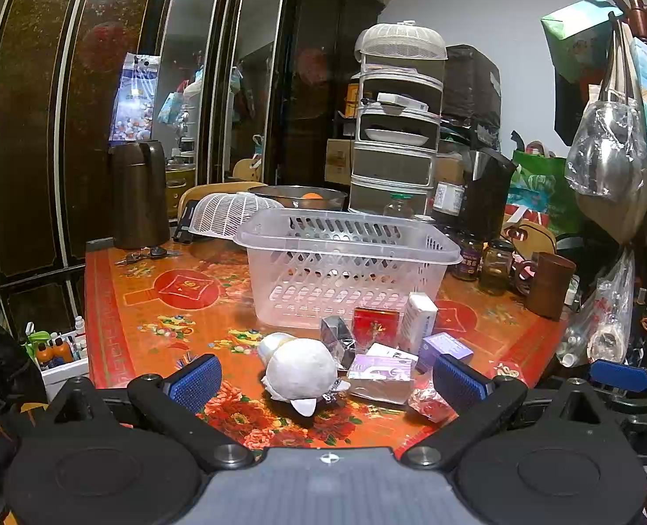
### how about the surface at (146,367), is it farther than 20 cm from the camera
Yes

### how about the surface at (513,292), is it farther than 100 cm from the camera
No

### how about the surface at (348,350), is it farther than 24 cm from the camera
Yes

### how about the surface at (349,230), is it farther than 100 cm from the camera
No

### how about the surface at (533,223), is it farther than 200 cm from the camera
No

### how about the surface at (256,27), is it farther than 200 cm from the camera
No

